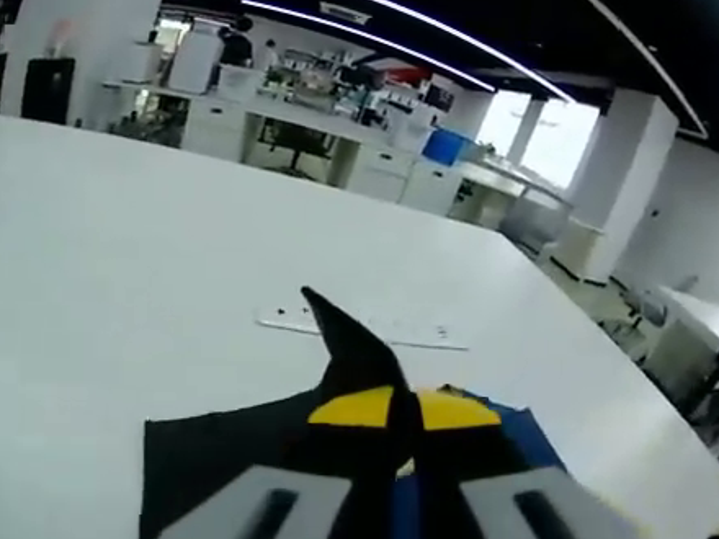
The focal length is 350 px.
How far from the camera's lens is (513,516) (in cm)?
4.8

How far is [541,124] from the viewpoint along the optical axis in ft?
18.191

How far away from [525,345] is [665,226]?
5.006 meters

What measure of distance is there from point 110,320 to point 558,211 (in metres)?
2.807

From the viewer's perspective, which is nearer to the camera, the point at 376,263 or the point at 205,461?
the point at 205,461

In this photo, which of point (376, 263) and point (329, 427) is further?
point (376, 263)

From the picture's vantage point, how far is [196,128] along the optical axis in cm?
189.8

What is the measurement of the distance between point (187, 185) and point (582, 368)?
851 millimetres

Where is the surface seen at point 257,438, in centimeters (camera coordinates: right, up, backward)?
(-8.9, -14.3, -25.8)

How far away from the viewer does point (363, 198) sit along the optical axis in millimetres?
952

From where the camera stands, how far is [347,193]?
94.7 centimetres

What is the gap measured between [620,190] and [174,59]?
4675 mm

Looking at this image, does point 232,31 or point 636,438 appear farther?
point 232,31

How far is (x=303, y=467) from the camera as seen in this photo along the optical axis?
2.79 inches

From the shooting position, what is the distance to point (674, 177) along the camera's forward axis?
3.289 meters

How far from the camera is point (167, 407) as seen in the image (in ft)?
0.824

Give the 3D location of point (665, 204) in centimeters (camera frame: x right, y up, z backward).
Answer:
(437.3, 85.5, -342.7)

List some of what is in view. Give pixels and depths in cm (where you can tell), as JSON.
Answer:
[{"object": "desk", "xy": [58, 286]}, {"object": "thin pale strip", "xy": [420, 337], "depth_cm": 46.7}, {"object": "garment", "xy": [531, 441], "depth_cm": 31.8}]
